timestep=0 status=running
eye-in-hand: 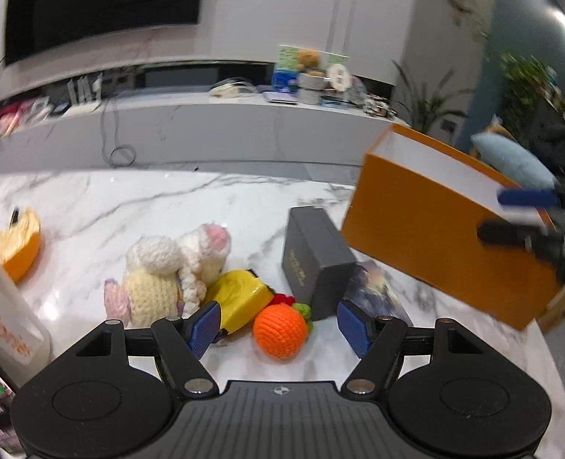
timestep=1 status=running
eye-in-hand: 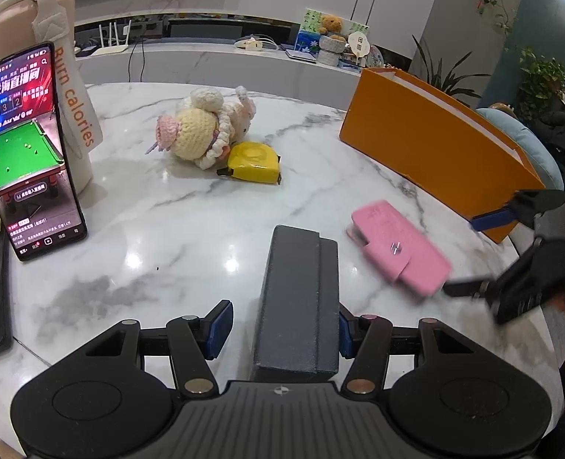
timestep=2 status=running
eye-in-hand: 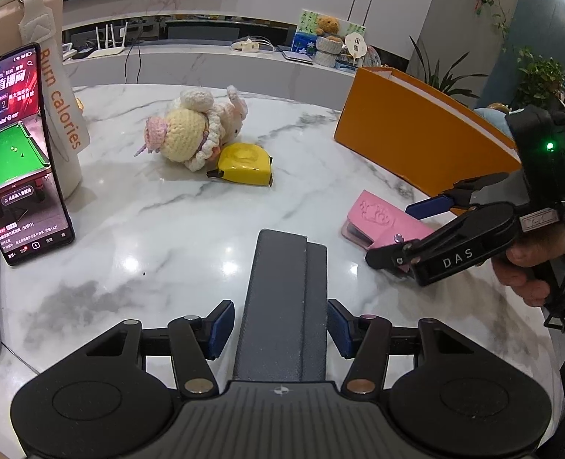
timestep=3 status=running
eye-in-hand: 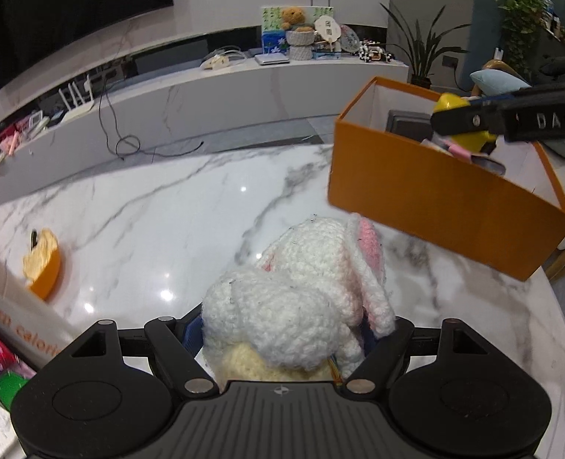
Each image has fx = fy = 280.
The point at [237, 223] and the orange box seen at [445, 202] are twenty-four centimetres apart.
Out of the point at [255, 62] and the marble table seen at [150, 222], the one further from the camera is the point at [255, 62].
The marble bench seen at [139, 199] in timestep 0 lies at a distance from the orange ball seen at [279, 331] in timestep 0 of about twenty-eight centimetres.
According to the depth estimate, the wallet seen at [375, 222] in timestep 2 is twenty-four centimetres from the camera.
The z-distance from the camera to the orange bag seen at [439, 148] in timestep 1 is thirty-one centimetres.
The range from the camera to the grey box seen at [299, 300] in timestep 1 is eleven centimetres.
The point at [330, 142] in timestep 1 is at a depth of thirty-eight centimetres.
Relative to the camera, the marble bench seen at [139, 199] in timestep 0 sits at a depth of thirty-five centimetres.
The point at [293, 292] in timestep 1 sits eleven centimetres from the camera.
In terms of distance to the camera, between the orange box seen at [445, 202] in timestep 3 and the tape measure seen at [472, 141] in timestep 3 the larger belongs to the orange box.
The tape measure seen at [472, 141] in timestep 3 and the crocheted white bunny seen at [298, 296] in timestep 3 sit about fifteen centimetres from each other.
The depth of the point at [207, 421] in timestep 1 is five centimetres.
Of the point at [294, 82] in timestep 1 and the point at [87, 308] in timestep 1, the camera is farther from the point at [294, 82] in timestep 1.
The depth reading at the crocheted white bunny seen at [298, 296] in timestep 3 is eight centimetres.
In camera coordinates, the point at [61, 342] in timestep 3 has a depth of fifteen centimetres.
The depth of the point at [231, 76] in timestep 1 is one hundred twenty-two centimetres.
